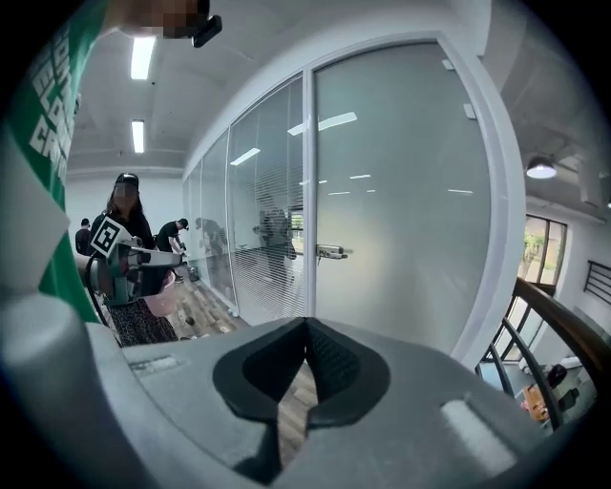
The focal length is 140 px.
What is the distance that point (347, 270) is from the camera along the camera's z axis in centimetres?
76.4

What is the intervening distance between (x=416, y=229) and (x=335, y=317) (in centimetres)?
67.9

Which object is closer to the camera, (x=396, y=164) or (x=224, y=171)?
(x=396, y=164)

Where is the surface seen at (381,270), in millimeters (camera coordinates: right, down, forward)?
(357, 130, 655)

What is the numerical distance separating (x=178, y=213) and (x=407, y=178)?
475.6 centimetres

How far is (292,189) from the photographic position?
886 millimetres

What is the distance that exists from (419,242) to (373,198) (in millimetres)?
289

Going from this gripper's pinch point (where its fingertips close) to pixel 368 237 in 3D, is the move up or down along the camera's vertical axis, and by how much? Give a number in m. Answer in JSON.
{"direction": "up", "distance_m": 0.087}

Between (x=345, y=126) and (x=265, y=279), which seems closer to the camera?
(x=345, y=126)

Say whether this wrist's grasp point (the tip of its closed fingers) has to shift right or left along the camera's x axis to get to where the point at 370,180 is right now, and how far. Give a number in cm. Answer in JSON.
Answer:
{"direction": "right", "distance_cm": 30.7}

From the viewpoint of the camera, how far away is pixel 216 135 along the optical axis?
1.47 metres

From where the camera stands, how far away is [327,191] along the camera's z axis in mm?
772

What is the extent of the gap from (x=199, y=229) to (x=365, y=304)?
271.4cm

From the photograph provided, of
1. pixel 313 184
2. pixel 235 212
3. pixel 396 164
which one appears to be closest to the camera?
pixel 396 164

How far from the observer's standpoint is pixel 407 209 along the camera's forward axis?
0.55m

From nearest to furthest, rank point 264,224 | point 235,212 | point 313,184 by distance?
point 313,184 < point 264,224 < point 235,212

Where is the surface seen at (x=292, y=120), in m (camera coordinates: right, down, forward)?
(-0.108, -0.846, 0.805)

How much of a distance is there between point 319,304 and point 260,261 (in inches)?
24.17

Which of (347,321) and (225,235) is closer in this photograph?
(347,321)

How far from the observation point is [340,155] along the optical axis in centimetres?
69.2

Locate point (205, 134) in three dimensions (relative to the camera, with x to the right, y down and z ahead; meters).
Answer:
(-1.695, -1.819, 1.725)

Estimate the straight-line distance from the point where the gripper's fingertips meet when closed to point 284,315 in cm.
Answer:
117.0

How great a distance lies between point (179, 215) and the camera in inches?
121.88

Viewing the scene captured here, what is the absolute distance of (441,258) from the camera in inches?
19.02

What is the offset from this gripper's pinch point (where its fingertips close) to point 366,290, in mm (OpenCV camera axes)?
(313, 194, 607)

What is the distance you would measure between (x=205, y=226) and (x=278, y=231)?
163.0cm

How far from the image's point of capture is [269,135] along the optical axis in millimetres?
943
